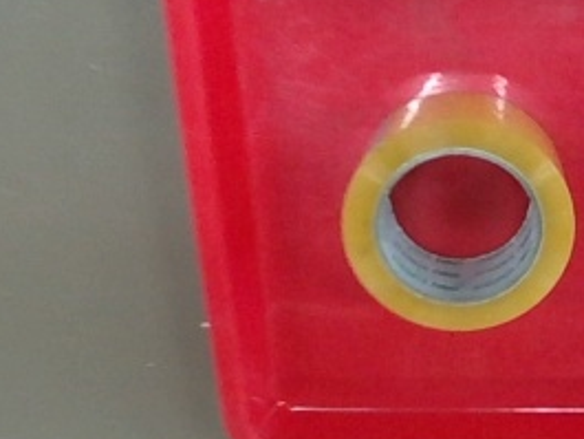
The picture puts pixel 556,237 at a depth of 15.6 inches.
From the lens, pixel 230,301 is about 18.4 inches away.
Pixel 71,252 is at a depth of 19.9 inches.
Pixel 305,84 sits 17.4 inches from the camera.
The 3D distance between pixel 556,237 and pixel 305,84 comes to 5.8 inches.
